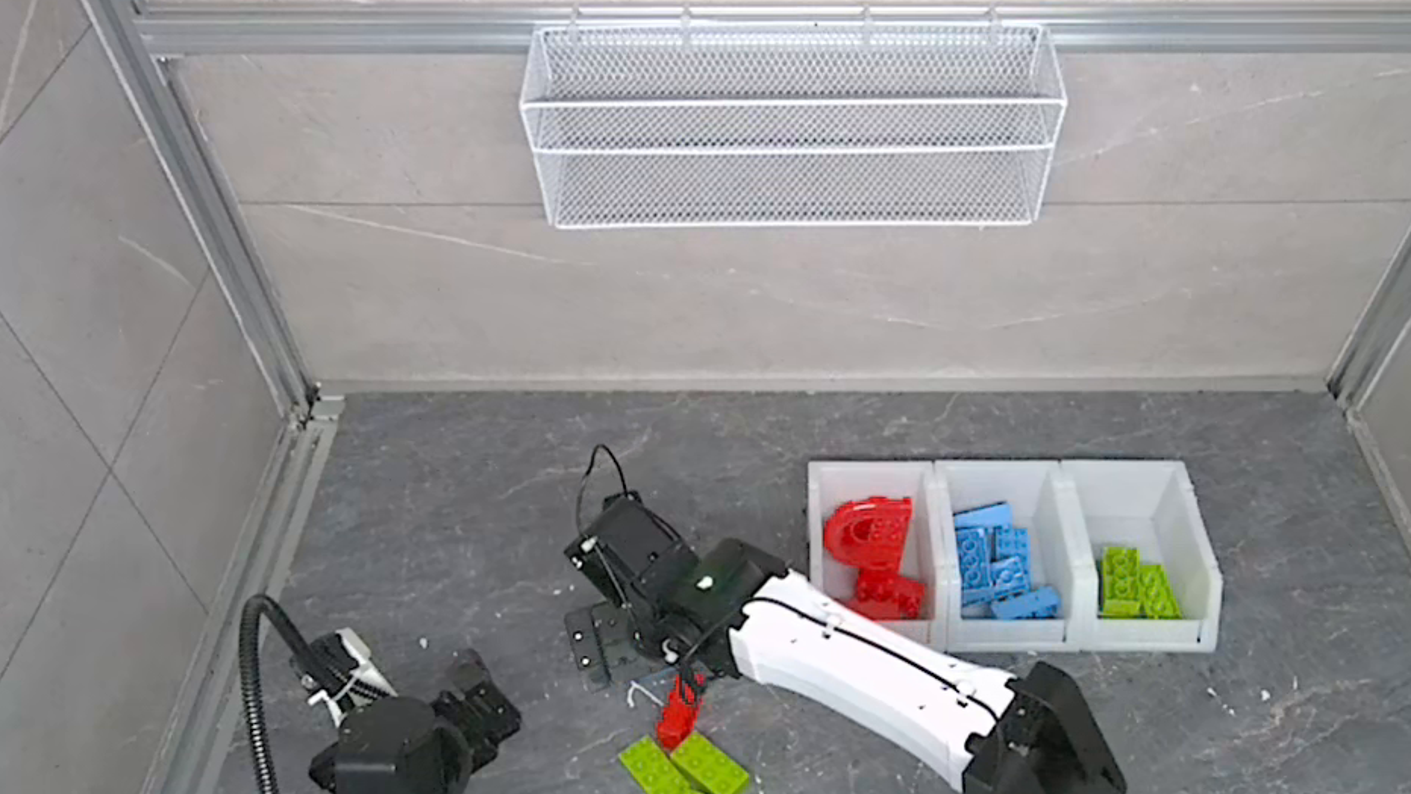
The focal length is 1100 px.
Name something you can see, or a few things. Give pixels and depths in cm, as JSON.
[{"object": "red arch lego piece", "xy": [869, 532], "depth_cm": 104.5}, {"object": "green brick", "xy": [696, 755], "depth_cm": 93.5}, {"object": "blue brick", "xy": [981, 572], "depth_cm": 100.5}, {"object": "green brick", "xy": [653, 770], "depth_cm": 93.5}, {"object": "white wire mesh basket", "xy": [955, 138], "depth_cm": 89.9}]
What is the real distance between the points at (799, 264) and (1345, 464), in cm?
61.8
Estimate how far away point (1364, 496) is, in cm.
114.3
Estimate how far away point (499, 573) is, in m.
1.076
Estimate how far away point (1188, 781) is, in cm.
93.9
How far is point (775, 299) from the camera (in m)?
1.182
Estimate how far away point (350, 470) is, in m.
1.163
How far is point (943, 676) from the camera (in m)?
0.651
